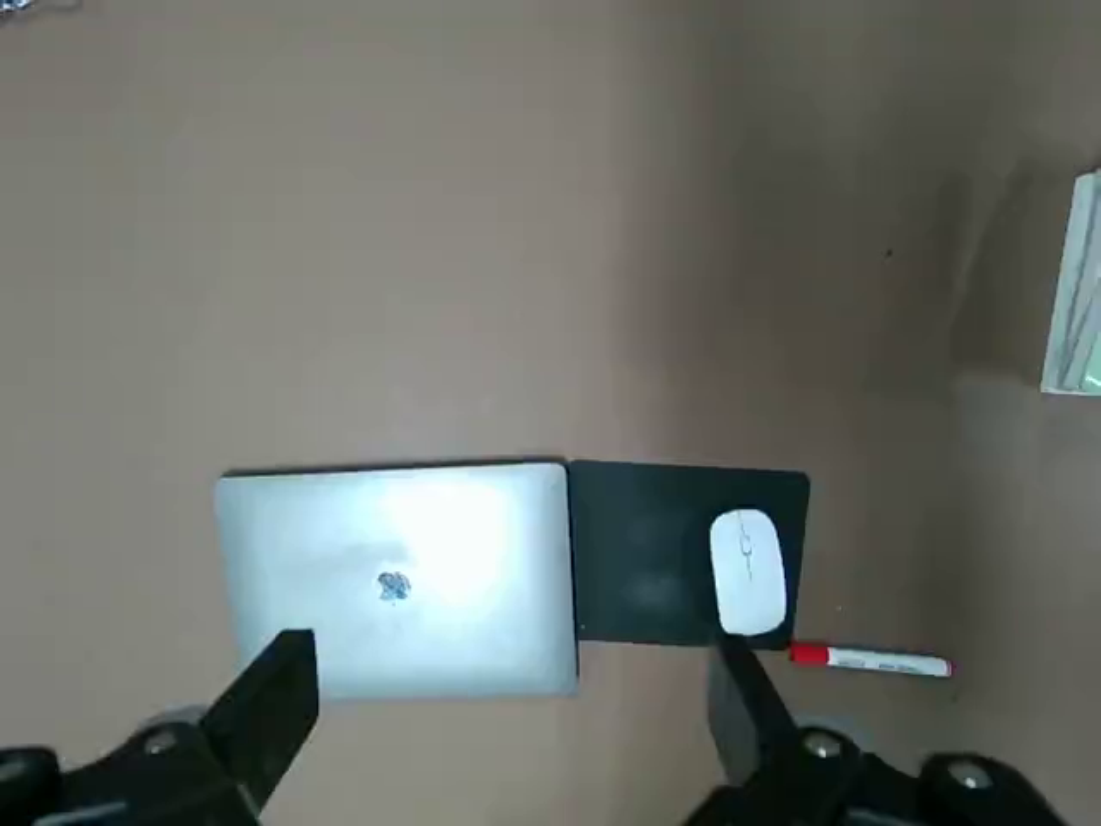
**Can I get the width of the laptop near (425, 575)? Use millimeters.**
The laptop near (425, 575) is roughly 208 millimeters across.

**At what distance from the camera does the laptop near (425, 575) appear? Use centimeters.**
The depth of the laptop near (425, 575) is 57.8 centimeters.

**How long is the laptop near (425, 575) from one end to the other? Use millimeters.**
The object referred to as the laptop near (425, 575) is roughly 304 millimeters long.

